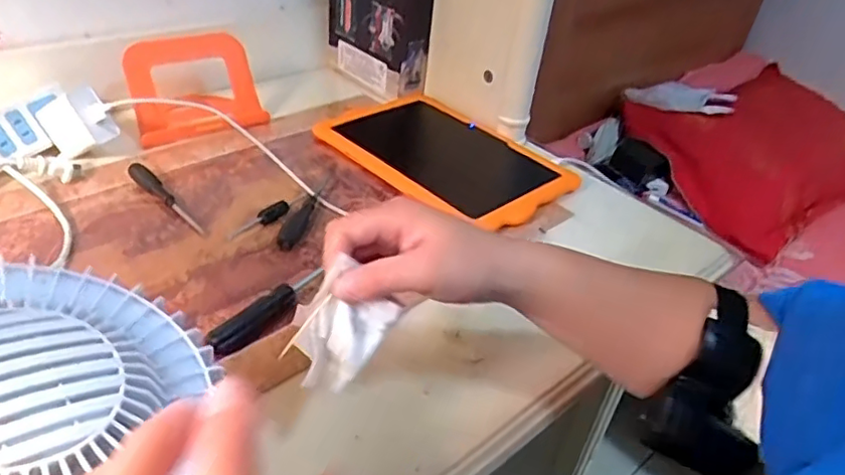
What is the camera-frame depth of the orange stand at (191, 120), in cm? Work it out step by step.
Edges: (128, 93), (250, 67)
Physical span parallel to the image plane ≈ 13.7 cm
Span in pixels = √((250 - 128)² + (93 - 67)²) = 125 px
Focal length ≈ 610 px
Distance = focal length · physical span / span in pixels = 610 · 13.7 / 125 = 66.9 cm
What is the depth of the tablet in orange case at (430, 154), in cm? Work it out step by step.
Edges: (314, 127), (581, 180)
Physical span parallel to the image plane ≈ 31.2 cm
Span in pixels = √((581 - 314)² + (180 - 127)²) = 272 px
Distance = focal length · physical span / span in pixels = 610 · 31.2 / 272 = 70.0 cm
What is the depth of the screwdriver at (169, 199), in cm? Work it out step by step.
Edges: (128, 165), (203, 230)
Physical span parallel to the image plane ≈ 9.1 cm
Span in pixels = √((203 - 128)² + (230 - 165)²) = 99 px
Distance = focal length · physical span / span in pixels = 610 · 9.1 / 99 = 56.1 cm
